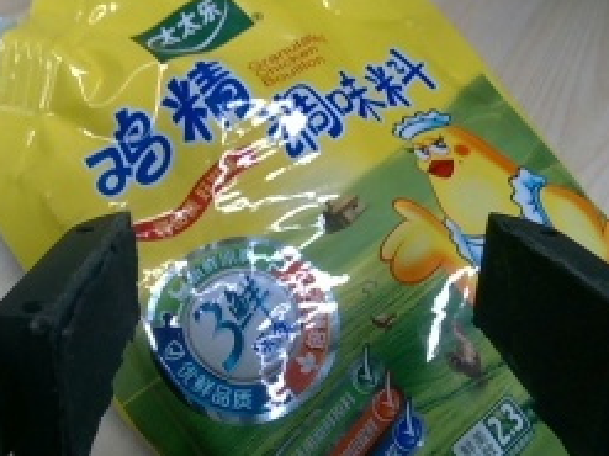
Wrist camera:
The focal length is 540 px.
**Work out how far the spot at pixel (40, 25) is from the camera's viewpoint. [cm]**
14.8

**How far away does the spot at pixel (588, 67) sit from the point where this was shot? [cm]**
20.5

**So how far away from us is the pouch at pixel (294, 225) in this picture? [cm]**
13.2

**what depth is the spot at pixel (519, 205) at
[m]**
0.145

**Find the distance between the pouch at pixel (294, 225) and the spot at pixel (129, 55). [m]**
0.070

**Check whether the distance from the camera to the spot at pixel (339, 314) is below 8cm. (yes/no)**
no

